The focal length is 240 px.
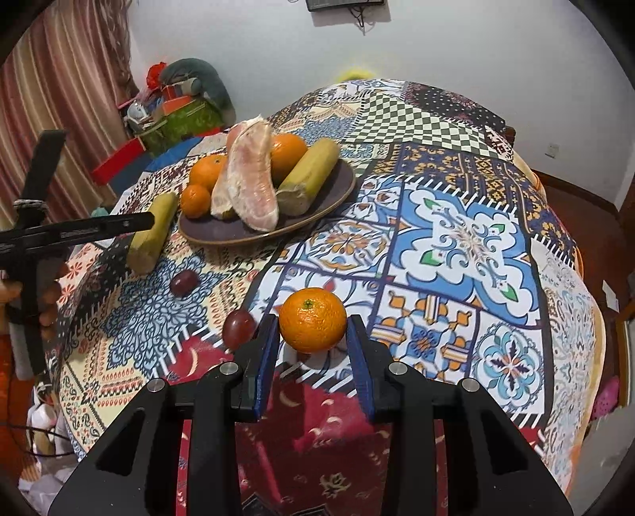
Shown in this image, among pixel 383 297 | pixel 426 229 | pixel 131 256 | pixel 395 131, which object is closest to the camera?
pixel 383 297

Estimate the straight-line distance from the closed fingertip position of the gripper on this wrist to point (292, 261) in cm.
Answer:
6.3

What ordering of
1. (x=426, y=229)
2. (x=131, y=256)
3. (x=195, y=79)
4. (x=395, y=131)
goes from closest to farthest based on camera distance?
(x=426, y=229)
(x=131, y=256)
(x=395, y=131)
(x=195, y=79)

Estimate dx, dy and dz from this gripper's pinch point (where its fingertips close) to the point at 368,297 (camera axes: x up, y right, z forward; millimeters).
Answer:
(16, 34, 17)

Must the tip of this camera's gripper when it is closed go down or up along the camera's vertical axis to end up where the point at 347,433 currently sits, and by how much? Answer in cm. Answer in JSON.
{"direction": "down", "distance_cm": 4.6}

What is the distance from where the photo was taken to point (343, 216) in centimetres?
20.7

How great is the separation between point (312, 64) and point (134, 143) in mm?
1039

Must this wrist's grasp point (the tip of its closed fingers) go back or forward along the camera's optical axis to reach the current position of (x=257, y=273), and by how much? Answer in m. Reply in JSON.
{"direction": "forward", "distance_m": 0.052}

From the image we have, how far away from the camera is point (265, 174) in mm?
196

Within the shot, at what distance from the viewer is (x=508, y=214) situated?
18.7cm

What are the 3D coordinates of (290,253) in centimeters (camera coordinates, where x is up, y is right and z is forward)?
(0.8, -1.5, 18.5)

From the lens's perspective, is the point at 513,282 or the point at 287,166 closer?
the point at 513,282

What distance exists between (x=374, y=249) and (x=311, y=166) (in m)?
0.104

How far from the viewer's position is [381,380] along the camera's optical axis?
0.235ft

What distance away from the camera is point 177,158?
0.880 metres

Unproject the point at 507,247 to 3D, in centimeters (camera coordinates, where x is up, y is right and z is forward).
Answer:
(1.4, 17.5, 16.6)

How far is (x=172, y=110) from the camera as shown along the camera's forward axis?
1143 millimetres

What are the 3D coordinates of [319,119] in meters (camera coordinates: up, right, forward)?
(0.294, 0.020, 0.442)

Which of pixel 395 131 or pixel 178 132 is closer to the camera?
pixel 395 131

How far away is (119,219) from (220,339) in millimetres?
136

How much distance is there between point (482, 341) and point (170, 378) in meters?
0.201

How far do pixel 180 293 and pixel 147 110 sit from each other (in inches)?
75.01

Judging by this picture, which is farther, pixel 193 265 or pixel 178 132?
pixel 178 132

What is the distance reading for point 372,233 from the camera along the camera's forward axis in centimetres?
18.9

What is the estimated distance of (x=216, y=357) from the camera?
14.2cm

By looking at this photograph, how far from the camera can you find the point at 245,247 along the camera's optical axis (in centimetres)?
21.1

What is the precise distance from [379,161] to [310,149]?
93mm
